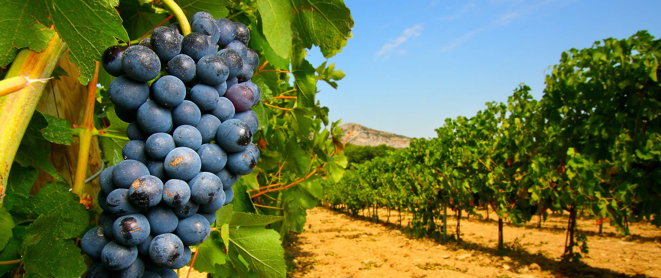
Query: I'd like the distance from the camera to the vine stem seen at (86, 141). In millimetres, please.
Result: 207
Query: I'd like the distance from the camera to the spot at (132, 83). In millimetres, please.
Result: 161
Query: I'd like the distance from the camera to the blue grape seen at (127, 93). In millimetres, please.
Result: 160
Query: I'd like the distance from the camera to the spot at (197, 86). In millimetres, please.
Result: 169
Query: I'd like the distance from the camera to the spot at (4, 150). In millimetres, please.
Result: 146
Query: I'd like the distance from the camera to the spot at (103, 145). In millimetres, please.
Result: 248
